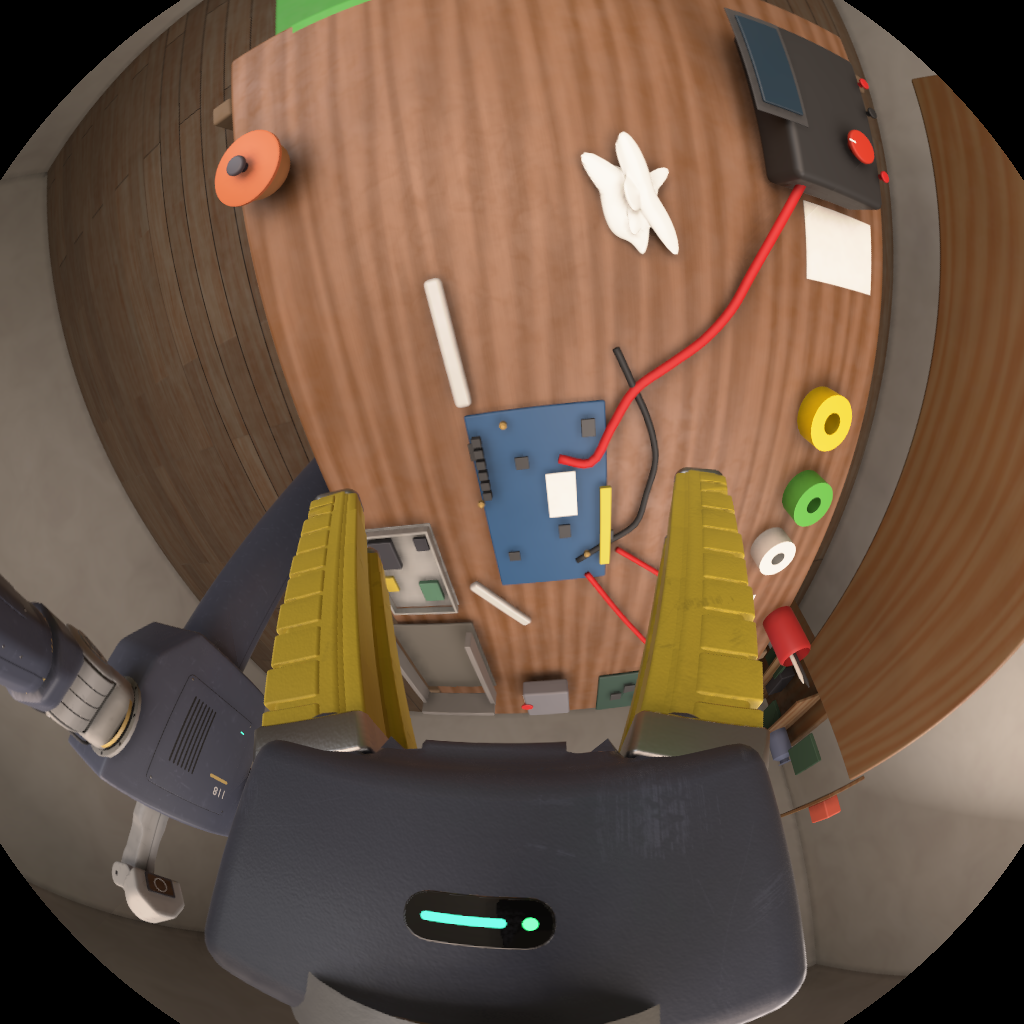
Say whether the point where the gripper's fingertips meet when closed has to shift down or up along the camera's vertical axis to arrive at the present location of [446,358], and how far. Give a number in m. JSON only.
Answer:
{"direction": "up", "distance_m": 0.223}

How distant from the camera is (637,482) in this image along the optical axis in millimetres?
621

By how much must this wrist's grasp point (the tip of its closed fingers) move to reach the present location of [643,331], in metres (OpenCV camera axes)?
(0.190, -0.267, 0.322)

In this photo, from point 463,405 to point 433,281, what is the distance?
7.49 inches

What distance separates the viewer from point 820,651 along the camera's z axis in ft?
2.997

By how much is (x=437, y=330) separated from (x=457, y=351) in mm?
42

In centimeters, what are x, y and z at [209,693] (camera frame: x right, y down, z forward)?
(-48.3, 29.0, 39.5)

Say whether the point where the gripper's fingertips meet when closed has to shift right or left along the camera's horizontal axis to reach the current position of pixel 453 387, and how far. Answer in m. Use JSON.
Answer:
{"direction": "left", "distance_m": 0.088}

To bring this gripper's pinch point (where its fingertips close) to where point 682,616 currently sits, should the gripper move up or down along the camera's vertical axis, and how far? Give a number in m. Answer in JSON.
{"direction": "down", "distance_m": 0.018}

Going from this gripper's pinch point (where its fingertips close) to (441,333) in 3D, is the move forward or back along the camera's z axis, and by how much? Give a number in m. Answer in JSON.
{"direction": "forward", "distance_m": 0.319}

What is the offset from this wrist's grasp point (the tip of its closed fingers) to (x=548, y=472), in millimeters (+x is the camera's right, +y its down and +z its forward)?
(59, -70, 460)

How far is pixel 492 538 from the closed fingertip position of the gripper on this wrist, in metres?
0.551

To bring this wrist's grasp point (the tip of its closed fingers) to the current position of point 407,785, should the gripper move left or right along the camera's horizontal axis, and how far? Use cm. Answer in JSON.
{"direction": "left", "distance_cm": 1.7}

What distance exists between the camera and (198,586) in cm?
207.9

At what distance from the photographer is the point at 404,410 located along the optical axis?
1.818 ft

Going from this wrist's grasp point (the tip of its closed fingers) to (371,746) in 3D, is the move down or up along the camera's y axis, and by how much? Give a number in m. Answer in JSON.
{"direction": "down", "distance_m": 0.036}

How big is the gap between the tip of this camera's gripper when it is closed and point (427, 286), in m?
0.433

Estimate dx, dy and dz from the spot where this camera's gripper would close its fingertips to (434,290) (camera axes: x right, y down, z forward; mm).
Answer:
(-107, -304, 282)

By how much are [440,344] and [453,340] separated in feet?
0.064

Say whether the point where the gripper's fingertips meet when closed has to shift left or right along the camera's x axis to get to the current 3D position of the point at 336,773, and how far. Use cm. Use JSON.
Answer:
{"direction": "left", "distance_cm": 3.0}
